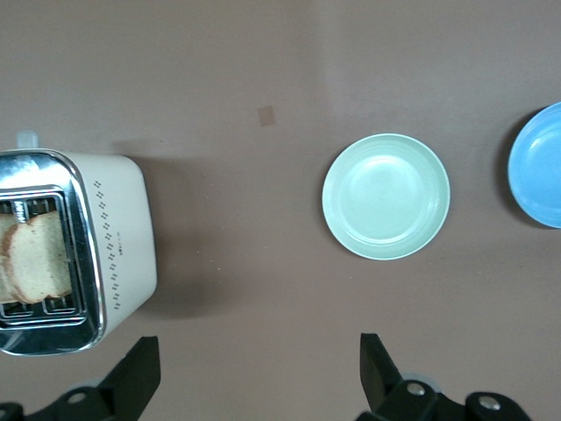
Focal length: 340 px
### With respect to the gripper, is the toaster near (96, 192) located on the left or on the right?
left

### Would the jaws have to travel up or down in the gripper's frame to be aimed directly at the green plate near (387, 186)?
up

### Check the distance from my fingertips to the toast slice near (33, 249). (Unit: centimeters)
roughly 35.0 centimeters

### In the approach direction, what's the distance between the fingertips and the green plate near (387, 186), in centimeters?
roughly 39.1 centimeters

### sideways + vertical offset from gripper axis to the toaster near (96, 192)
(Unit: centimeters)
left: 21.9 centimeters / up: 6.7 centimeters

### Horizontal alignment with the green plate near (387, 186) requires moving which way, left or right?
right

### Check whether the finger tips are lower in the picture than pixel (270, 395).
no

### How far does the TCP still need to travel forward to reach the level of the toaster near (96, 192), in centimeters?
roughly 25.6 centimeters

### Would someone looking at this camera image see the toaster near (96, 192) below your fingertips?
no

